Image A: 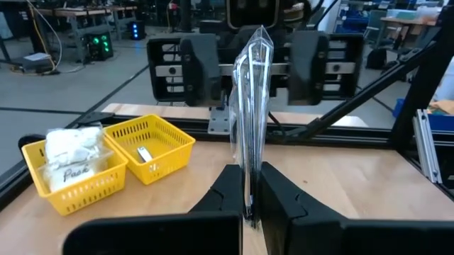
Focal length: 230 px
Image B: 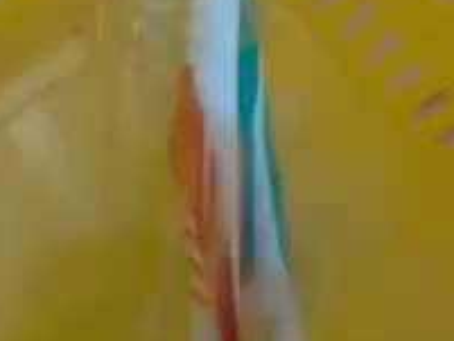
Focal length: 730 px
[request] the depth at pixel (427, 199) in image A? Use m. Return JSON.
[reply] {"answer_m": 0.395}
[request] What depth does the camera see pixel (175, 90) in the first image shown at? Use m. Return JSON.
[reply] {"answer_m": 0.213}
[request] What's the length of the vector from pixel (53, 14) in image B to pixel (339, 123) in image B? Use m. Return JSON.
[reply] {"answer_m": 0.062}
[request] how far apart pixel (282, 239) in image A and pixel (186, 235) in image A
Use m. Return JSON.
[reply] {"answer_m": 0.040}
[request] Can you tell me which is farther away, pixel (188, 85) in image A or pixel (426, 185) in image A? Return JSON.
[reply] {"answer": "pixel (426, 185) in image A"}
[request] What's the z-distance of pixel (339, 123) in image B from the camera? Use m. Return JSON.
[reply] {"answer_m": 0.159}
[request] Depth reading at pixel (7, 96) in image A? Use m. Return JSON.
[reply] {"answer_m": 2.655}
